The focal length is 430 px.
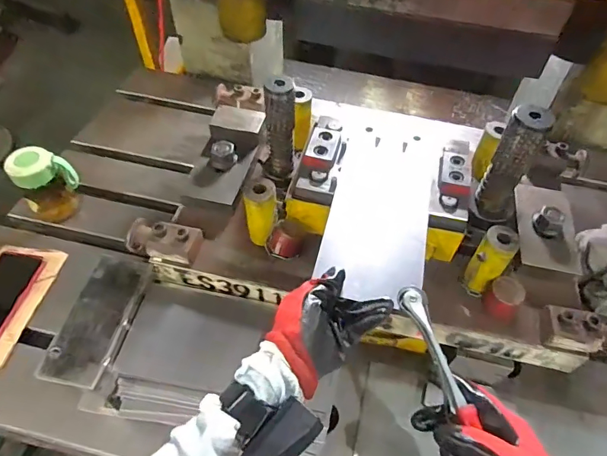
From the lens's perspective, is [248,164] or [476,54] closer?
[476,54]

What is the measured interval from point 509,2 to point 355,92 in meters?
1.068

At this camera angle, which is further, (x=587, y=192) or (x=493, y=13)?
(x=587, y=192)

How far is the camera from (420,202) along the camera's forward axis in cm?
55.3

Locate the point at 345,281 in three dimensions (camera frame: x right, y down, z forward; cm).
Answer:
(4.7, 5.8, 47.4)

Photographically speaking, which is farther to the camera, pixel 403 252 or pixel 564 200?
pixel 564 200

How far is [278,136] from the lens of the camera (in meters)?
0.572

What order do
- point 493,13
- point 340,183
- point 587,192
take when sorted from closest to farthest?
point 493,13 → point 340,183 → point 587,192

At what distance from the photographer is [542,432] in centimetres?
57.6

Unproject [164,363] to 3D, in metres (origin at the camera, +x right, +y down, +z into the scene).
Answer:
(-0.175, 0.172, 0.558)

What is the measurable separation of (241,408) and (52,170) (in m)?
0.577

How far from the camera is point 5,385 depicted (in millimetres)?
635

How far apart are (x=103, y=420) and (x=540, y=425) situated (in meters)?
0.607

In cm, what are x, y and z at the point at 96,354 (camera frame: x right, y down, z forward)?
(-23.9, 14.7, 51.6)

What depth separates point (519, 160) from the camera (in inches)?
19.92

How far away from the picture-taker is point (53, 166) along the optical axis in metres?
0.738

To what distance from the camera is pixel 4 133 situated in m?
2.415

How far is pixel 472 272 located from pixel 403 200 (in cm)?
12.8

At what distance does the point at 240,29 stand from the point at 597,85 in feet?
0.933

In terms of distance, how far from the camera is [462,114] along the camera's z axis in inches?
51.98

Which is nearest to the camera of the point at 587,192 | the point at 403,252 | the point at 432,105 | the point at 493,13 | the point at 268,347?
the point at 493,13

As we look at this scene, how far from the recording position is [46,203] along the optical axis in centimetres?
78.6

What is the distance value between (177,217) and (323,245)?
0.832ft
